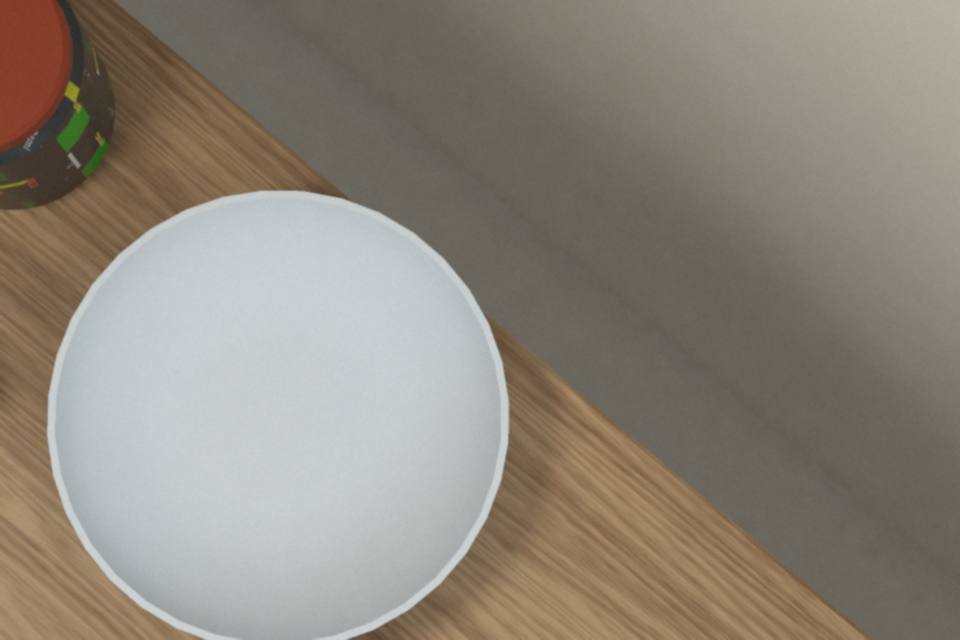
Depth reading at the point at (513, 324)?

approx. 192 cm

The point at (673, 459) and the bowl @ (278, 419): distance?

approx. 87 cm

What is the direct line distance between the point at (84, 165) and the point at (494, 154)?

approx. 74 cm

What's the distance from my viewpoint to the bowl @ (278, 419)?

approx. 108 cm

How much distance separates the camera from the point at (323, 303)?

approx. 108 cm

How far from the point at (513, 324) is the point at (323, 303)?

approx. 85 cm

